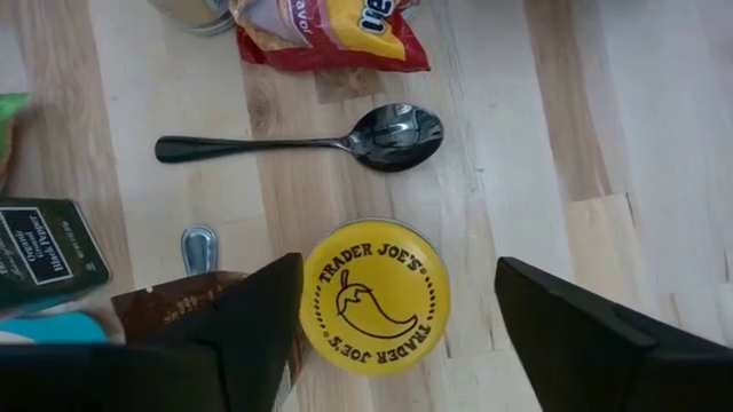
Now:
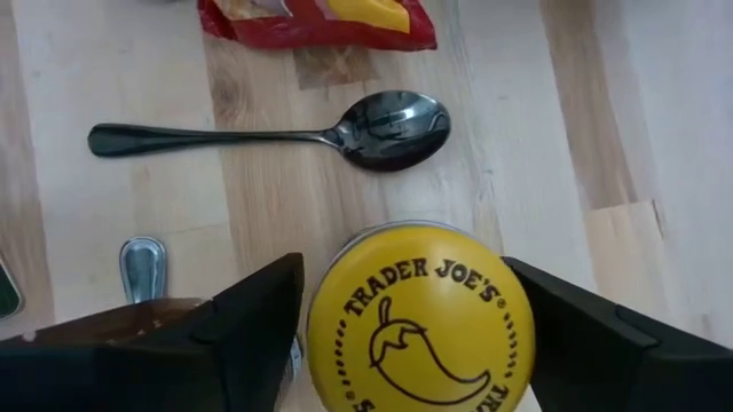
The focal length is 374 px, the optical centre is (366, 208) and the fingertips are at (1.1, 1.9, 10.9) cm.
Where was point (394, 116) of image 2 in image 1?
[392, 128]
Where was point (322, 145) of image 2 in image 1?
[339, 150]
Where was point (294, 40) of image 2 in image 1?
[314, 65]
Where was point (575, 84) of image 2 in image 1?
[557, 90]
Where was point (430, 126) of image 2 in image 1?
[419, 137]
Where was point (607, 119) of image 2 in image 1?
[586, 122]
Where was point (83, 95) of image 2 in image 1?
[149, 112]
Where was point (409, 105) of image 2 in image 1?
[404, 120]
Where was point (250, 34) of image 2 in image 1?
[278, 61]
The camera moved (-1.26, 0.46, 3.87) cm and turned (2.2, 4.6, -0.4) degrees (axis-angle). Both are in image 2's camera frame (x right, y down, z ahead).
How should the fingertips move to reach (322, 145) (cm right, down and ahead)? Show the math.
In image 1: (339, 150)
Lens distortion: small
With the camera's turn undone = (339, 150) rotated by (-2.2, -4.6, 0.4) degrees = (309, 164)
Parallax in y = 164 - 145 = 19 px
Pixels from centre = 164 - 208 = -44 px
Depth = (focal length × move down - pixels from centre × move ahead) / parallax = (374 × 0.46 - (-44) × 3.87) / 19 = (172.04 - (-170.28)) / 19 = 342.32 / 19 = 18.0 cm
Right of the camera = (x - centre x) × depth / focal length = (322 - 366) × 18.0 / 374 = -2.1 cm
Down from the camera = (y - centre y) × depth / focal length = (145 - 208) × 18.0 / 374 = -3.0 cm
Offset = (right, down, depth) - fingertips = (-2.1, -3.0, 18.0) - (1.1, 1.9, 10.9) = (-3.2, -4.9, 7.1) cm
Between the fingers? no
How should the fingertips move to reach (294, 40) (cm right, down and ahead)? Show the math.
In image 1: (314, 65)
Lens distortion: small
With the camera's turn undone = (314, 65) rotated by (-2.2, -4.6, 0.4) degrees = (285, 79)
Parallax in y = 79 - 40 = 39 px
Pixels from centre = 79 - 208 = -129 px
Depth = (focal length × move down - pixels from centre × move ahead) / parallax = (374 × 0.46 - (-129) × 3.87) / 39 = (172.04 - (-499.23)) / 39 = 671.27 / 39 = 17.2 cm
Right of the camera = (x - centre x) × depth / focal length = (294 - 366) × 17.2 / 374 = -3.3 cm
Down from the camera = (y - centre y) × depth / focal length = (40 - 208) × 17.2 / 374 = -7.7 cm
Offset = (right, down, depth) - fingertips = (-3.3, -7.7, 17.2) - (1.1, 1.9, 10.9) = (-4.4, -9.6, 6.3) cm
Between the fingers? no
